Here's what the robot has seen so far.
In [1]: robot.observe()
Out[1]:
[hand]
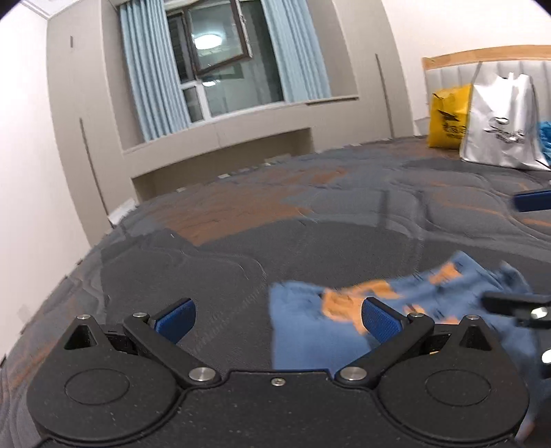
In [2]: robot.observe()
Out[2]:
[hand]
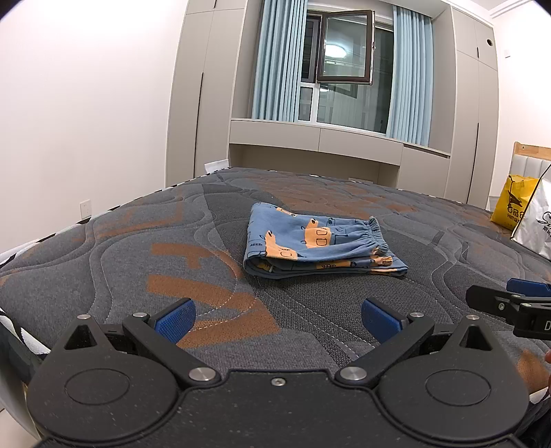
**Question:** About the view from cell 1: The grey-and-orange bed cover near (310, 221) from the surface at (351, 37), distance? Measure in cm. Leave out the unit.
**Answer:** 201.2

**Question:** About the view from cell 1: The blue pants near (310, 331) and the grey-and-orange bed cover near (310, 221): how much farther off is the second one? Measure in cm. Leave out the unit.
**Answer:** 31.3

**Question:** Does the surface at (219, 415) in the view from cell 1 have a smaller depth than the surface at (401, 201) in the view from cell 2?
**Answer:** yes

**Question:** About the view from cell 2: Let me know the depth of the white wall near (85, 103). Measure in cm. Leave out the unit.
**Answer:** 96.8

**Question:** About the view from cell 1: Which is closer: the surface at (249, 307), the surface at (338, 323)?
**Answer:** surface at (338, 323)

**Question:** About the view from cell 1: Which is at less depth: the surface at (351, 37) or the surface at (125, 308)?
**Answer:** surface at (125, 308)

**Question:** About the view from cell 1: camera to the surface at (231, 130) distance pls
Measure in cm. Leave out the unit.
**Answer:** 164.8

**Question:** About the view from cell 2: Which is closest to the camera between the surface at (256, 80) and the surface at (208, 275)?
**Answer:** surface at (208, 275)

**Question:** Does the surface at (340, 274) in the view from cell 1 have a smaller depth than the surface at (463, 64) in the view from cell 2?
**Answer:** yes

